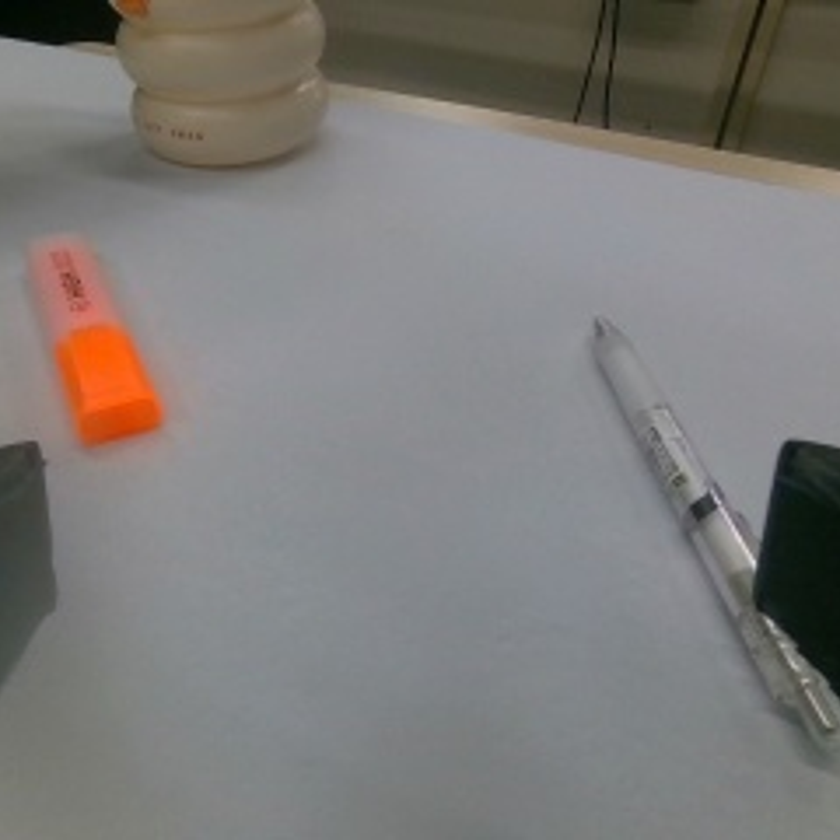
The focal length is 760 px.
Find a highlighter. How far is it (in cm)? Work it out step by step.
Location: (106, 383)
Edges: (54, 346), (125, 325)
Apparent size = √((125 - 54)² + (346 - 325)²) = 74 px
Real size ≈ 2.2 cm
Distance = focal length · real size / apparent size = 760 · 2.2 / 74 = 22.6 cm
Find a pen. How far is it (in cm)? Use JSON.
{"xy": [719, 533], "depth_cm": 17.8}
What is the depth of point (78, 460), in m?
0.210
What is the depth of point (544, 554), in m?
0.182
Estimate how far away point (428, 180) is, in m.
0.366
